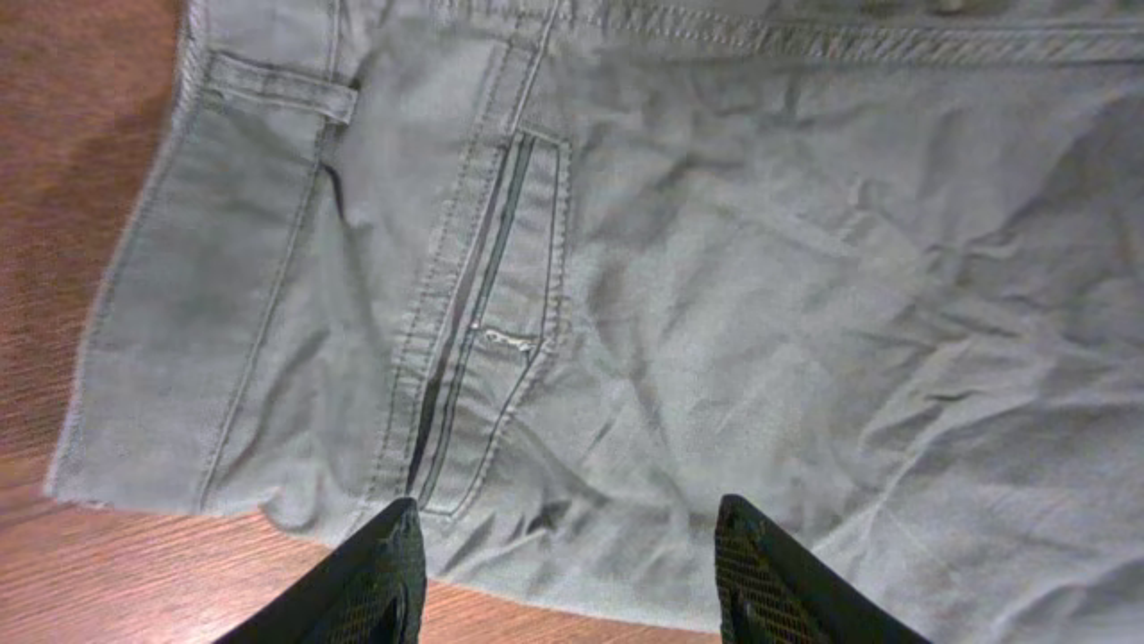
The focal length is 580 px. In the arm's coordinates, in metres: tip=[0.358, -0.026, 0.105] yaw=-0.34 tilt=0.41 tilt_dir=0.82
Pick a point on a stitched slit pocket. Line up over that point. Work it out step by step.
Stitched slit pocket: pixel (487, 322)
Going straight down, the gripper lands at: (517, 399)
Gap right in the picture ~ -0.010 m
Gap up in the picture ~ 0.026 m
Picture right, in the arm's axes = (cos(yaw), sin(yaw)) = (cos(-0.34), sin(-0.34)) = (0.943, -0.333)
Picture up, in the arm's axes = (-sin(yaw), cos(yaw)) = (0.333, 0.943)
Move = gap right * picture right + gap up * picture up = -0.010 * (0.943, -0.333) + 0.026 * (0.333, 0.943) = (-0.001, 0.028) m
Goal = tip + move = (0.358, -0.026) + (-0.001, 0.028) = (0.357, 0.002) m
Length of the move = sqrt((-0.001)**2 + 0.028**2) = 0.028 m
Lined up already (within 0.02 m)? 0.028 >= 0.02, so no
